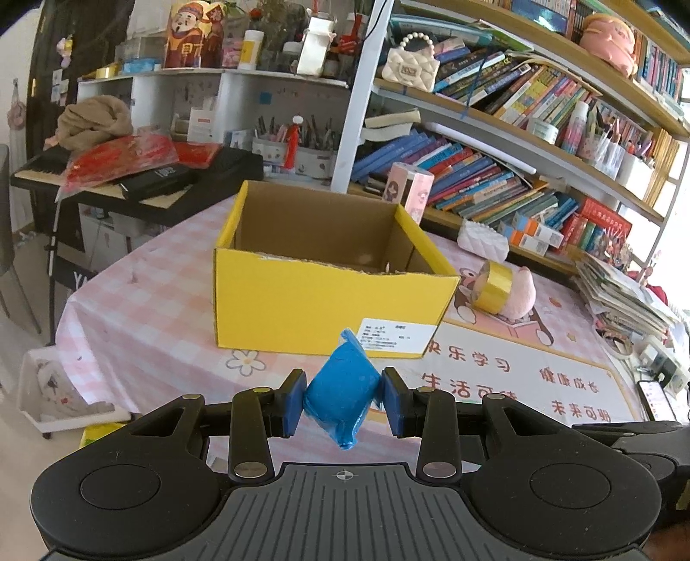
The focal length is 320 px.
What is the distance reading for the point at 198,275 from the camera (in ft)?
1.344

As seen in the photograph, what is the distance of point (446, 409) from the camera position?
0.285 ft

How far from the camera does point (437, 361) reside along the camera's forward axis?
1.252ft

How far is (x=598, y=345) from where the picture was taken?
52.0 cm

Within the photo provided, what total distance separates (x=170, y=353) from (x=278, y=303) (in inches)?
5.10

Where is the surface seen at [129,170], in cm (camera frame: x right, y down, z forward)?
(-52.4, -30.7, 60.2)

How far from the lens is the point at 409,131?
74.0cm

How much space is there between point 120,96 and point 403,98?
1.032m

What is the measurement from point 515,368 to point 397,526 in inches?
16.90

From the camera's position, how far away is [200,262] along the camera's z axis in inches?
17.25

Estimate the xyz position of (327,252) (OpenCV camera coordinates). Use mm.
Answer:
(-31, -72, 509)

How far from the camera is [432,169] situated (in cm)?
77.1

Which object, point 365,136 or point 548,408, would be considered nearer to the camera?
point 548,408

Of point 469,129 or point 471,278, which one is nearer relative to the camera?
point 471,278

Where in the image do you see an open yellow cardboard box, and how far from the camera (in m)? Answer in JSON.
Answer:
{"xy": [302, 298], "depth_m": 0.297}

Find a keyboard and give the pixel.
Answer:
(43,174)

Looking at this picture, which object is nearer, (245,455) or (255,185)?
(245,455)

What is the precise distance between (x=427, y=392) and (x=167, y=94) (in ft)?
4.429

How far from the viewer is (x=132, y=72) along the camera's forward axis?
2.384 feet
